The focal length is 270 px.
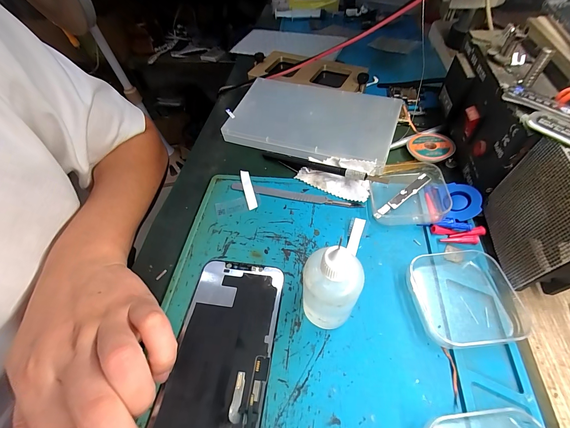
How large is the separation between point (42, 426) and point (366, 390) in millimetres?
177

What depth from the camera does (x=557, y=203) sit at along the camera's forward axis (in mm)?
162

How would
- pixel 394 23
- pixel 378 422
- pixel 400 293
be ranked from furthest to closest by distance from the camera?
pixel 394 23, pixel 400 293, pixel 378 422

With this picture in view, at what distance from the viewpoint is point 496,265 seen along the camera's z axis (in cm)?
19.1

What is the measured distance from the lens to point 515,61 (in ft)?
0.715

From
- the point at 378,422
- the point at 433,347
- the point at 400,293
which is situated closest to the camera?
the point at 378,422

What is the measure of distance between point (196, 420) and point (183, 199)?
0.187m

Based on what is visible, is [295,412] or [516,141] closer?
[295,412]

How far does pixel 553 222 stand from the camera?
165mm

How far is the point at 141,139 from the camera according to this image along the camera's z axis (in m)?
0.319

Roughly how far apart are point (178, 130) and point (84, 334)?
51.10 inches

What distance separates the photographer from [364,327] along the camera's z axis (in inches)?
7.43

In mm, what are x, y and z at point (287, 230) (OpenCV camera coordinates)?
(2, 15, 242)

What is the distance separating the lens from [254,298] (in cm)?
20.6

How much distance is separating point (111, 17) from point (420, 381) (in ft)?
4.262

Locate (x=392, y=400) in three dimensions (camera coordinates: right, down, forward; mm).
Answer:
(66, 114, 165)

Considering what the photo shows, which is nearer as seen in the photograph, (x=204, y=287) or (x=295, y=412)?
(x=295, y=412)

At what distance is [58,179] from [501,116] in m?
0.367

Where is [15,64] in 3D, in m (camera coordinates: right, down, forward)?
(-0.190, -0.105, 0.190)

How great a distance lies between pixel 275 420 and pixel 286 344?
42 mm

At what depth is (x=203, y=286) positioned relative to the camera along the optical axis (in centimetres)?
21.4

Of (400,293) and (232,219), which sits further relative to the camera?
(232,219)

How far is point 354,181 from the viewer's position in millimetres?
261
